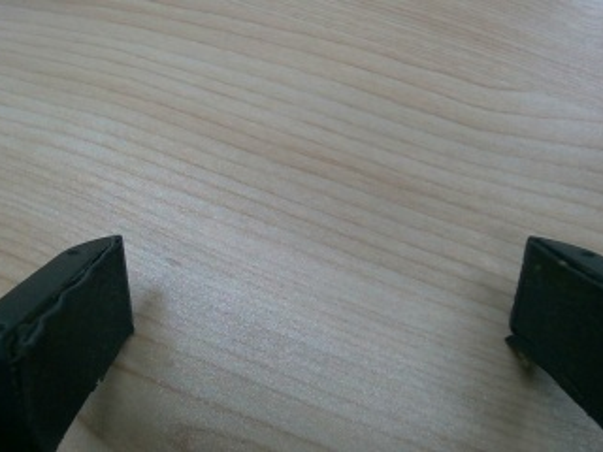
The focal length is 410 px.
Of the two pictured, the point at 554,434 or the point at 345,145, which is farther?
the point at 345,145

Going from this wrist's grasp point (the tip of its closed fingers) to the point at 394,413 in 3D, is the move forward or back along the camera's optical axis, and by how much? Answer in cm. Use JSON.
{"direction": "back", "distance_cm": 2.5}

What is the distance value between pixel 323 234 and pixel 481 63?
84 millimetres

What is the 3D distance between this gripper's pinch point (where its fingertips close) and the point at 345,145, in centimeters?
3.2

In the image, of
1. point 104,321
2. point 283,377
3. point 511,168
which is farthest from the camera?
point 511,168

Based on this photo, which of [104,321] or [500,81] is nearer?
[104,321]

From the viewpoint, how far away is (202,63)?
13.4 cm

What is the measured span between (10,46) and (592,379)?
18.5 centimetres

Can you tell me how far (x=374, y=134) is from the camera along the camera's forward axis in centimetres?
12.3

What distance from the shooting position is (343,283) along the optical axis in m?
0.101

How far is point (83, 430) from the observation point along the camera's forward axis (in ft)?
0.274

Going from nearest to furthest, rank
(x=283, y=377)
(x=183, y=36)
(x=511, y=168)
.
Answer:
(x=283, y=377), (x=511, y=168), (x=183, y=36)

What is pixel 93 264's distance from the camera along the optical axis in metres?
0.067

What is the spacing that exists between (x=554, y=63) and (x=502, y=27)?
2.2cm

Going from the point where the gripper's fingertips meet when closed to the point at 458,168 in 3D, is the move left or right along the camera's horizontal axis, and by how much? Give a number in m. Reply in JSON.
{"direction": "right", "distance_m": 0.040}

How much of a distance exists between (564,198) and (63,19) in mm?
174

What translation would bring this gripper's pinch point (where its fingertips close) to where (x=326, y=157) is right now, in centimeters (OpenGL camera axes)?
(0.3, 2.6, -0.6)

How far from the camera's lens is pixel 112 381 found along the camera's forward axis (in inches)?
3.48

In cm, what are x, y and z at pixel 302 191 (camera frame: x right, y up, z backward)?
(0.0, 1.0, -11.3)

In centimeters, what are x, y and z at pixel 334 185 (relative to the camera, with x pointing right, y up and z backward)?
(0.9, 1.1, -11.4)

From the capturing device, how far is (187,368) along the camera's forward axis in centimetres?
9.0

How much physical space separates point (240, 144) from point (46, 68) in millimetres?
74

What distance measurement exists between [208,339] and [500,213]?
82mm

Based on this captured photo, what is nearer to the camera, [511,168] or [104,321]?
[104,321]

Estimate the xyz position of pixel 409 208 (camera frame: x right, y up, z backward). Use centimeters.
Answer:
(2.9, 0.5, -11.1)

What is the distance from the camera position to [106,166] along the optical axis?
115mm

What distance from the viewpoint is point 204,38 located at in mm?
140
